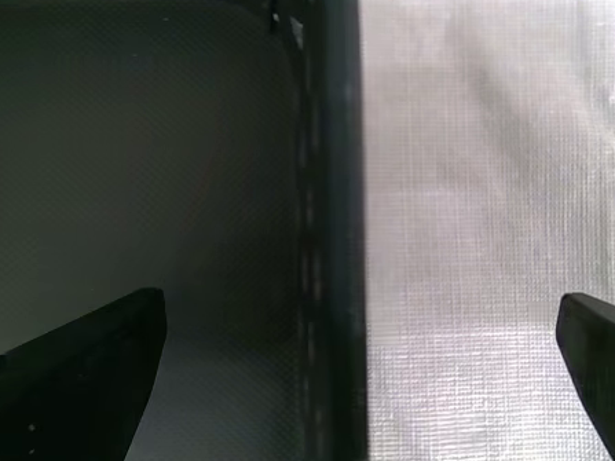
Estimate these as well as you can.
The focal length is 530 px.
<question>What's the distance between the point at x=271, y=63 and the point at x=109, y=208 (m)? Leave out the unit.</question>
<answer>0.051</answer>
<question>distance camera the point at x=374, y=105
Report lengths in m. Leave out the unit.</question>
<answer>0.128</answer>
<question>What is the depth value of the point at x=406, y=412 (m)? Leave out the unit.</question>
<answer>0.125</answer>
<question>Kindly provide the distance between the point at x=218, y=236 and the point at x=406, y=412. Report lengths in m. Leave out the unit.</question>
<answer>0.060</answer>
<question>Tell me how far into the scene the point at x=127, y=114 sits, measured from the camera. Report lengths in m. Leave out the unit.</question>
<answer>0.126</answer>
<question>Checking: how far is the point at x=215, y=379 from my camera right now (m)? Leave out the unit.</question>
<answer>0.124</answer>
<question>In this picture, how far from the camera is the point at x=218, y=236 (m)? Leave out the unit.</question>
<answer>0.125</answer>
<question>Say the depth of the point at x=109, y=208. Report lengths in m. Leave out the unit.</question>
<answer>0.125</answer>
